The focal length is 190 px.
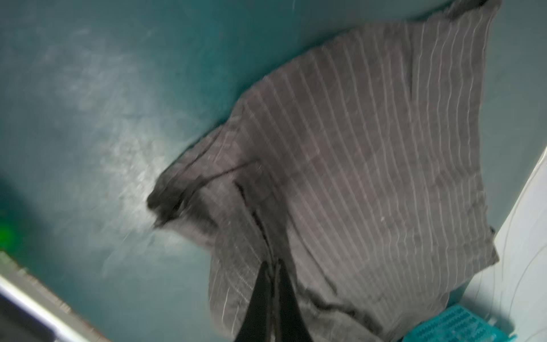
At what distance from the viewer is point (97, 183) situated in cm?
13.8

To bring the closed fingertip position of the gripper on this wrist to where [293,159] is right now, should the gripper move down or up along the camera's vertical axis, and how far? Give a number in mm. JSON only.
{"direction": "up", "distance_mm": 57}

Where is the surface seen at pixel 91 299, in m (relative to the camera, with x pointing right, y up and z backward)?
(-0.164, -0.113, -0.174)

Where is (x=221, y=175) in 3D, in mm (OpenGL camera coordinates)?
(-40, -6, -156)

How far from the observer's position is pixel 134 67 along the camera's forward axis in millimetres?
118

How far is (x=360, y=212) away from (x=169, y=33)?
227mm

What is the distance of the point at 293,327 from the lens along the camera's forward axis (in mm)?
61

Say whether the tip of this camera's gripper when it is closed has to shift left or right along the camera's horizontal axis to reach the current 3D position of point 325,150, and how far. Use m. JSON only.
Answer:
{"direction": "right", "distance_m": 0.051}

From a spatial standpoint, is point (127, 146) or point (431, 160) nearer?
point (127, 146)

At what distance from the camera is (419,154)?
0.21 metres

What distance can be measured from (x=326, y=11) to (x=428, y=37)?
97 mm

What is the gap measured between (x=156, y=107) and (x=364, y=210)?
0.22 meters

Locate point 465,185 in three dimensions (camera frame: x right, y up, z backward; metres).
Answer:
(0.252, -0.022, -0.248)

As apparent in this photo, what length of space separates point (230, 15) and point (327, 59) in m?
0.07

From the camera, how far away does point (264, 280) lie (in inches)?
3.20

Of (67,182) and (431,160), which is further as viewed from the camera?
(431,160)

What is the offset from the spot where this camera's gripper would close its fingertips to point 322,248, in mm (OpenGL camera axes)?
(61, -39, -132)

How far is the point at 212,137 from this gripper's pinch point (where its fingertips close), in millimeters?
97

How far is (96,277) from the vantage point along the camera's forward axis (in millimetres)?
168

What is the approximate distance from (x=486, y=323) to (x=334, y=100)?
2.426 feet

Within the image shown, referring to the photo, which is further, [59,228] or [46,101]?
[59,228]

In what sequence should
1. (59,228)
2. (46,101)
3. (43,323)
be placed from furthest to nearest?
1. (43,323)
2. (59,228)
3. (46,101)

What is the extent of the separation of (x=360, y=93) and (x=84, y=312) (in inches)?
12.30

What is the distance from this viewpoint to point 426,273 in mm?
323

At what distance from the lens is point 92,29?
10.6cm

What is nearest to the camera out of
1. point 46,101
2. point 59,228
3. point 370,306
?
point 46,101

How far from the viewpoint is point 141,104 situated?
0.416ft
